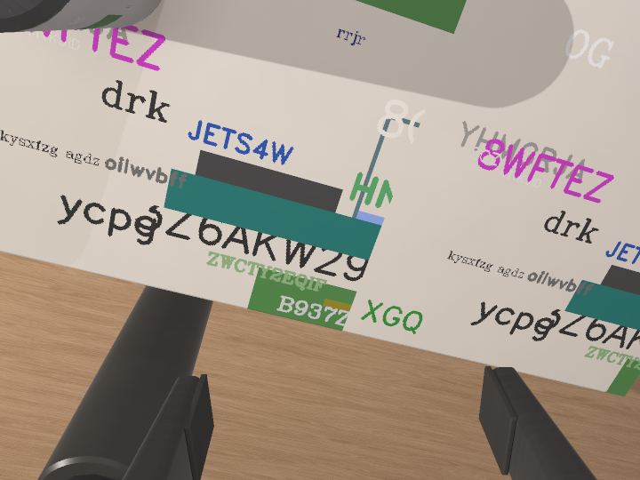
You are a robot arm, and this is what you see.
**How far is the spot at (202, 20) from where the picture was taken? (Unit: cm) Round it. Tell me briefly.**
Around 28 cm.

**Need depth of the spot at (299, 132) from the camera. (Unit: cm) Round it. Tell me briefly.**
That's 30 cm.

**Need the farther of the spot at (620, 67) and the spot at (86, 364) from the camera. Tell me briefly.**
The spot at (86, 364) is deeper.

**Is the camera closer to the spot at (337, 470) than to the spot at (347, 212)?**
no

